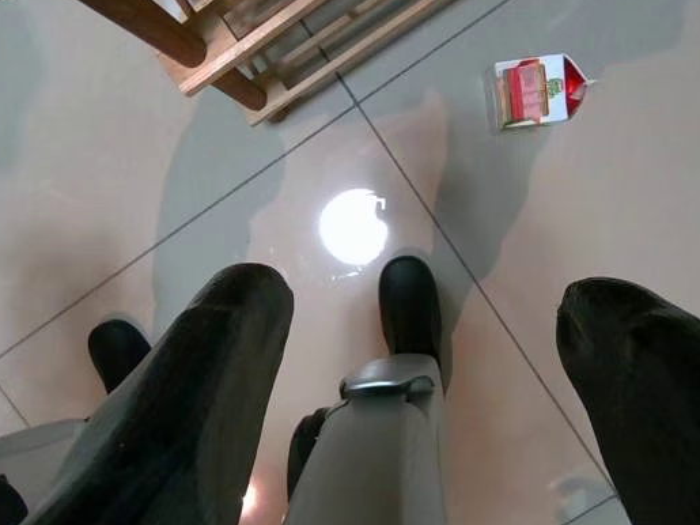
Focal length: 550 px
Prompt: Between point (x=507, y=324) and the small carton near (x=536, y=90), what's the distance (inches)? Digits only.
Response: 10.9

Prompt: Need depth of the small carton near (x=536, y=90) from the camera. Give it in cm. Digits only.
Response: 55.2

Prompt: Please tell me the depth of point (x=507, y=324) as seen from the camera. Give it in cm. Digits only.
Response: 65.4

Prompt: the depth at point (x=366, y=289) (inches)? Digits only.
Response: 27.1

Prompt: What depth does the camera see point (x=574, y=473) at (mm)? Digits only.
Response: 674

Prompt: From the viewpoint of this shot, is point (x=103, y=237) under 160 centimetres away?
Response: Yep

